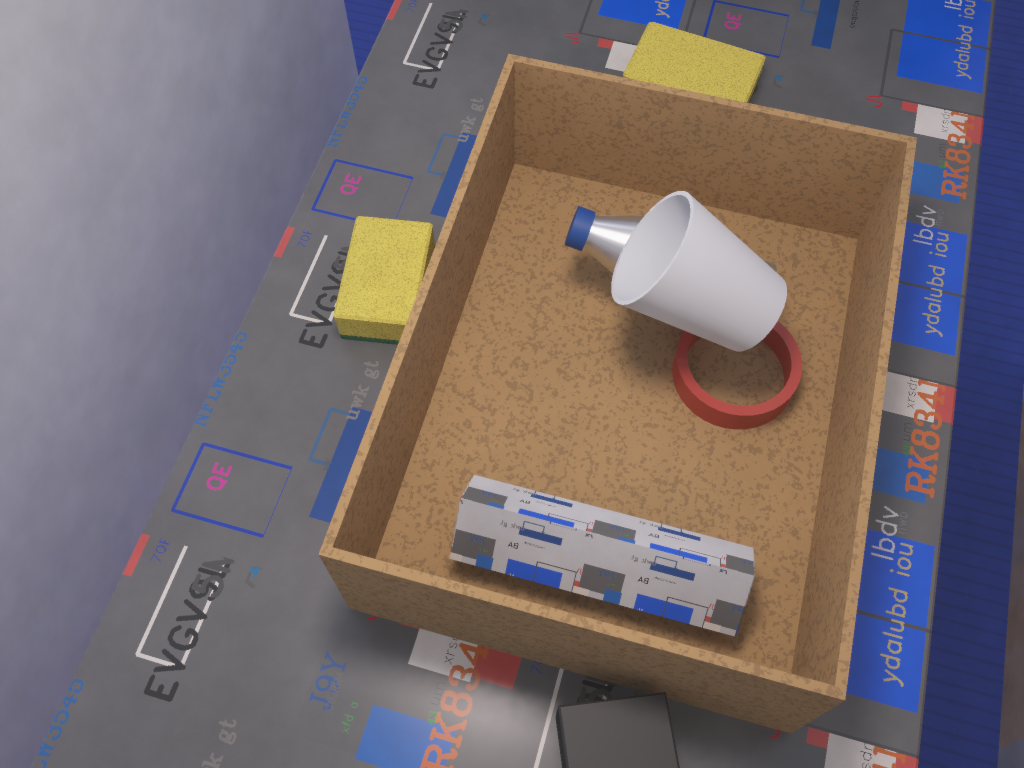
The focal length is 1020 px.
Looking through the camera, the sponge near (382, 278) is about 766 millimetres away.
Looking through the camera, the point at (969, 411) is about 1507 millimetres away.
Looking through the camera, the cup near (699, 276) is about 632 millimetres away.
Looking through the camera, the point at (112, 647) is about 676 millimetres away.
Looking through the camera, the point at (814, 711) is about 582 millimetres away.
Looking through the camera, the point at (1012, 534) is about 1420 millimetres away.
